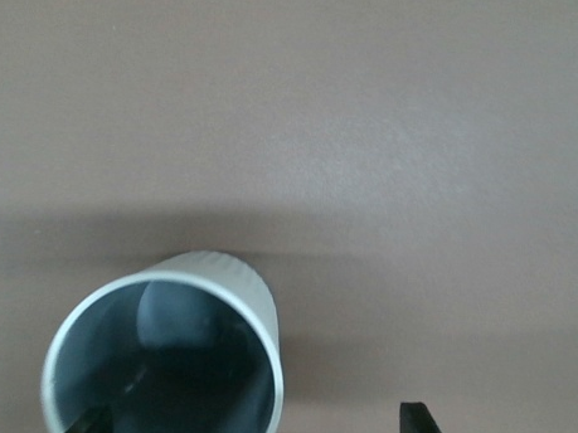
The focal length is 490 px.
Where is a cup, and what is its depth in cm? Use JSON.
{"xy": [173, 344], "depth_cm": 24.3}
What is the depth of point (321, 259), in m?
0.242
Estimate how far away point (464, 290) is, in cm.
24.4
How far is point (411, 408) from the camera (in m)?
0.141
